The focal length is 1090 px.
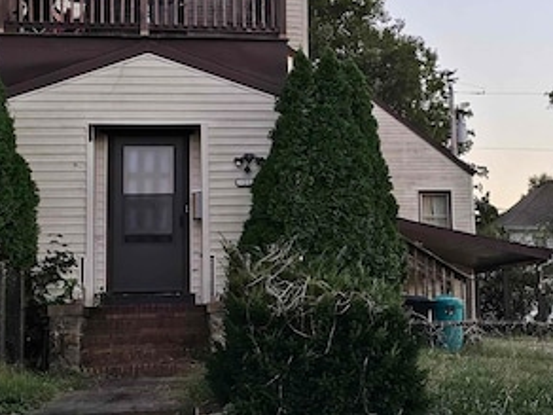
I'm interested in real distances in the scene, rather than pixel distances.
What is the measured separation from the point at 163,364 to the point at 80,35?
170 inches

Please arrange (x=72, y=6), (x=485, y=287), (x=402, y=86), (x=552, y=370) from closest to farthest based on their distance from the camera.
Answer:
1. (x=552, y=370)
2. (x=72, y=6)
3. (x=485, y=287)
4. (x=402, y=86)

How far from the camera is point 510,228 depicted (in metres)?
61.1

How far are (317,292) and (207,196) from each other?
543 cm

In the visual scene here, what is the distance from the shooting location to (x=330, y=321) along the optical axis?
7.44 metres

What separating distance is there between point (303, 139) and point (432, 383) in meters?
3.59

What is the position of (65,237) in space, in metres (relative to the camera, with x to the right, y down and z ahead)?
(-2.38, 0.33, 12.56)

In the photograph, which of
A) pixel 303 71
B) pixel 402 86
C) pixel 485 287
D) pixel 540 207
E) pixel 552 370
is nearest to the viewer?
pixel 552 370

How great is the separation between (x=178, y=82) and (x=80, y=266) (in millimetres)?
2392

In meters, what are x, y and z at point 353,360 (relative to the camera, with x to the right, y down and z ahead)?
(0.52, 1.04, 7.47)

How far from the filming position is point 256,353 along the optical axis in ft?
24.4

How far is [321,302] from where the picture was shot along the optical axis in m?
7.41

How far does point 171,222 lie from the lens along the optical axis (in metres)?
13.1

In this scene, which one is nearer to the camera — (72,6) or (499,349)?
(499,349)

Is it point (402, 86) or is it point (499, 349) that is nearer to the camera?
point (499, 349)

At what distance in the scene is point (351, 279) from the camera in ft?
25.2

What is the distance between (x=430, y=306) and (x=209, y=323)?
10.7ft

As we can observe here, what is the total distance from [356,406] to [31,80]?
6848 mm

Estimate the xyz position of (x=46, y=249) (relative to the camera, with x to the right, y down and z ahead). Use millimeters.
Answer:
(-2567, 457, 12432)

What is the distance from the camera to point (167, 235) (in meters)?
13.1

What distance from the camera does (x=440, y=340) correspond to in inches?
401

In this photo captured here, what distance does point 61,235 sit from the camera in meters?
12.6

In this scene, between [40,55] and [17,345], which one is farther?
[40,55]
